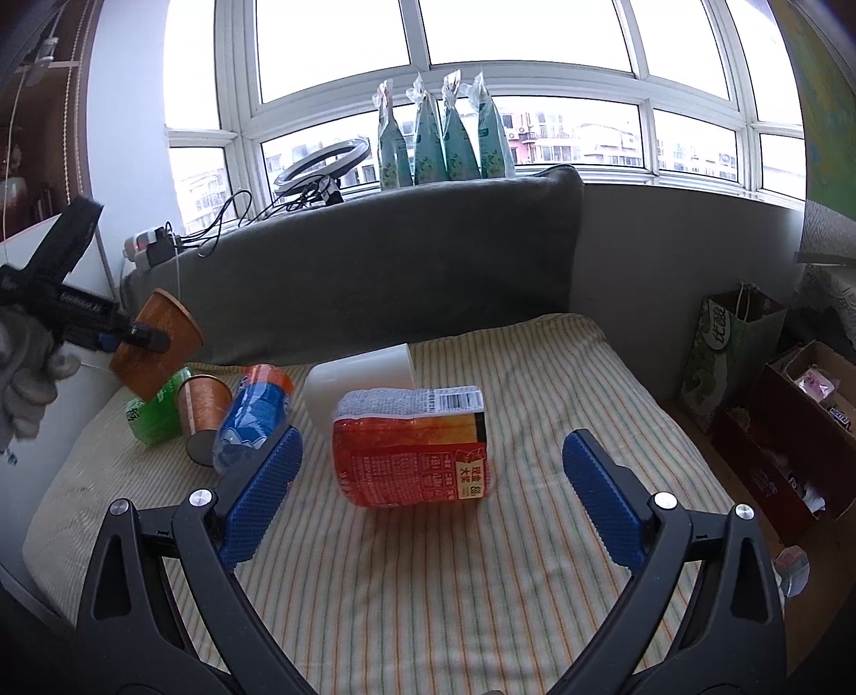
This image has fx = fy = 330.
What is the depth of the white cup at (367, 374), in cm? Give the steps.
Physical span ≈ 10.6 cm
Edges: (307, 411), (409, 350)
Apparent span = √((409 - 307)² + (411 - 350)²) = 119 px
Distance from the camera = focal length · physical span / apparent span = 330 · 10.6 / 119 = 29.4 cm
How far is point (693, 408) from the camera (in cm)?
51.4
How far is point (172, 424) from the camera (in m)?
0.326
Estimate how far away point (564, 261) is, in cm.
44.7
